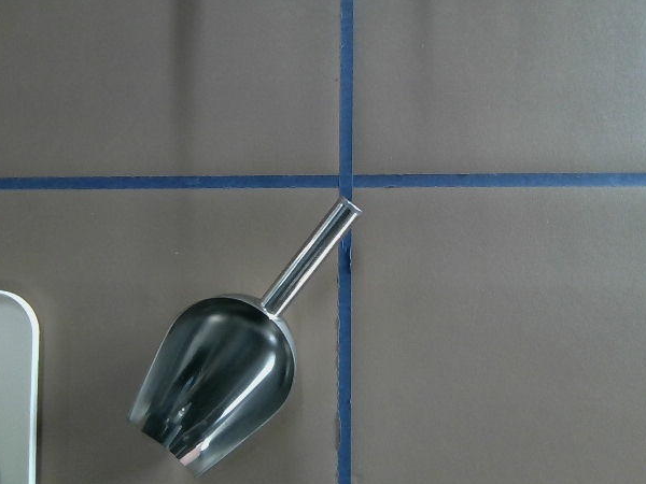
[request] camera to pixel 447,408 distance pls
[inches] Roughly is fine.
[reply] 15
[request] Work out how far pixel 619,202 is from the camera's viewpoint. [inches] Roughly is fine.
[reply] 15
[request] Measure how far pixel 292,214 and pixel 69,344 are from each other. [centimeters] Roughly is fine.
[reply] 21
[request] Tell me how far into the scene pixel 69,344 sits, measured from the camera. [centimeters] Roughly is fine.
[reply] 40
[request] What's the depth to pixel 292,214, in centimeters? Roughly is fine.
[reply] 39
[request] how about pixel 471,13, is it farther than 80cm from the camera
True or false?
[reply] False
